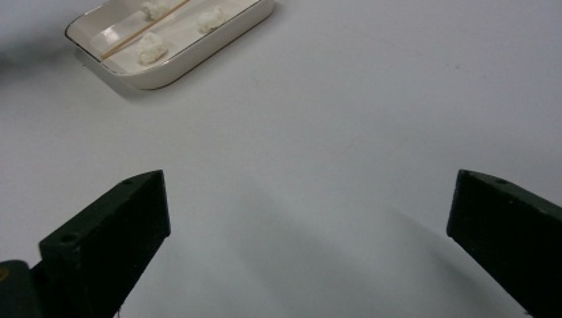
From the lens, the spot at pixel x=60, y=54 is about 26.3 cm away.
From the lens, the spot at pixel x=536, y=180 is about 11.4 cm away.
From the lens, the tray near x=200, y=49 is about 20.0 cm away.
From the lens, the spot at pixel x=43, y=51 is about 27.5 cm away.
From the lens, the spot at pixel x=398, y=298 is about 9.7 cm away.
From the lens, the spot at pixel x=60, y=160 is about 17.2 cm away.
